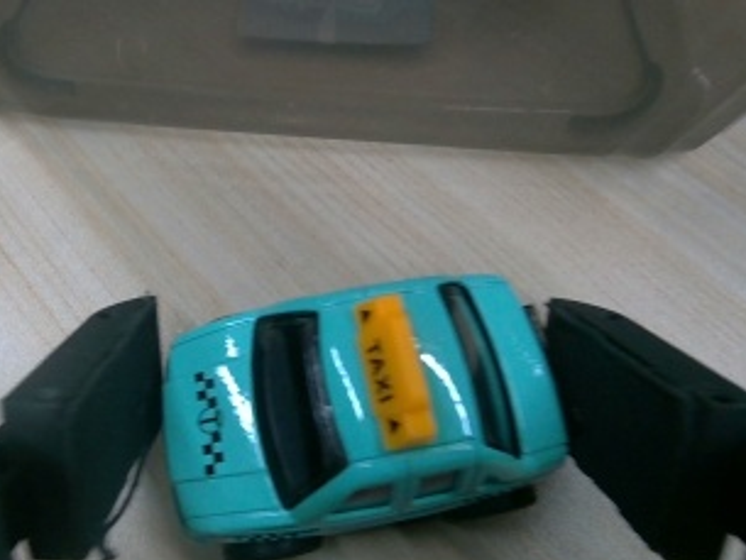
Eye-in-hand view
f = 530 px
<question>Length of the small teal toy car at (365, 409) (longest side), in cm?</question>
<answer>5.6</answer>
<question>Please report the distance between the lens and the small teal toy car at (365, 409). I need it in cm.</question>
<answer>7.3</answer>
